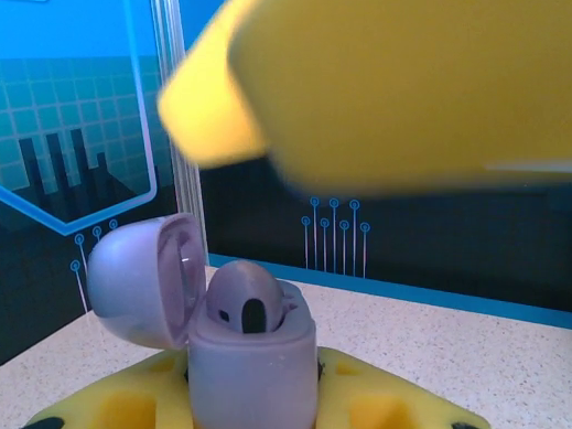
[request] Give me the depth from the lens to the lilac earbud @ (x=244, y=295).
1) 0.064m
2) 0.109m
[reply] 1) 0.064m
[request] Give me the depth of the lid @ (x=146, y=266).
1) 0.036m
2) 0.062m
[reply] 2) 0.062m
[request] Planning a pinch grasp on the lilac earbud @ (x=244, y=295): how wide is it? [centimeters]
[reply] 1.3cm.
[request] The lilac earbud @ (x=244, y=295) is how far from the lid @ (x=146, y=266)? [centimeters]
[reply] 1.5cm.
